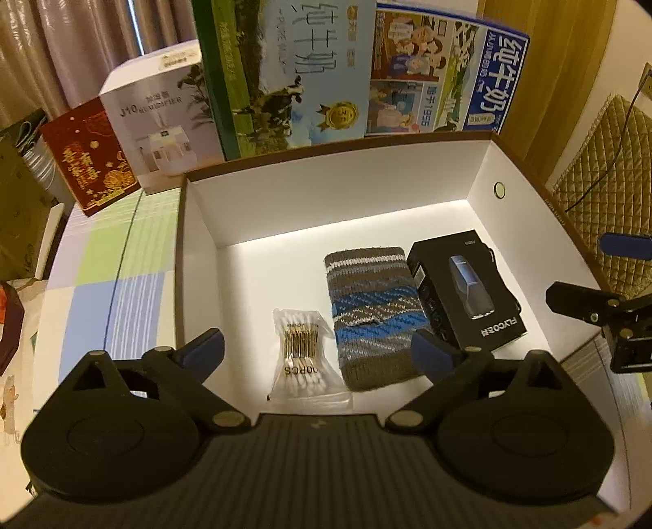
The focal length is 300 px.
Give me the width of the striped knit pouch, please. No need to be exact. Answer: 3 inches
Between the striped knit pouch and the red packet, which is further from where the shot was taken? Answer: The red packet
Which is at a greater distance from the camera, the black shaver box at (465, 293) or the checked tablecloth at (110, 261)? Answer: The checked tablecloth
In this picture, how far from the camera is the white humidifier box at (163, 122)? No need to be exact. Answer: 12 inches
